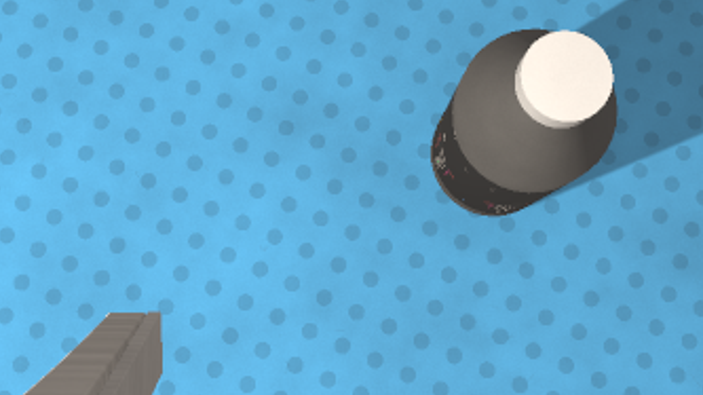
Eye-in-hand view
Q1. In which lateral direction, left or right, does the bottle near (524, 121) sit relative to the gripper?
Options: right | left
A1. right

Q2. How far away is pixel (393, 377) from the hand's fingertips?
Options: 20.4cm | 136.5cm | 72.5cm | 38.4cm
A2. 38.4cm

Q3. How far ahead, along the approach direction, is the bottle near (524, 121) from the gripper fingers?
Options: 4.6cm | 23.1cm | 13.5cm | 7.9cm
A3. 23.1cm

